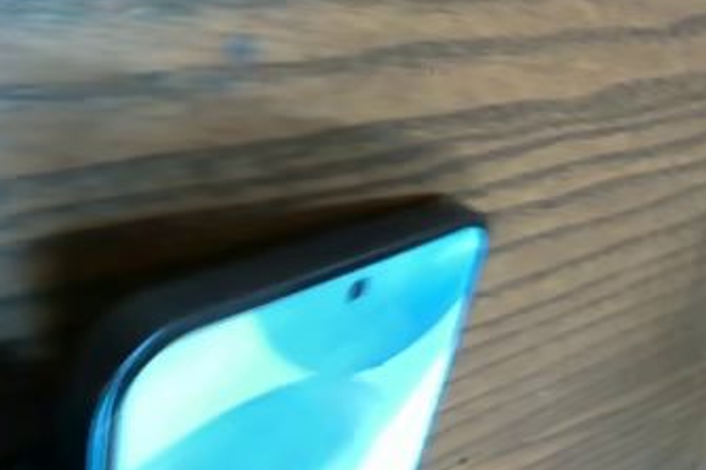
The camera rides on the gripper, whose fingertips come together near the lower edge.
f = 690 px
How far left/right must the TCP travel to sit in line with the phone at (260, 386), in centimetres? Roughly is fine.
2cm left
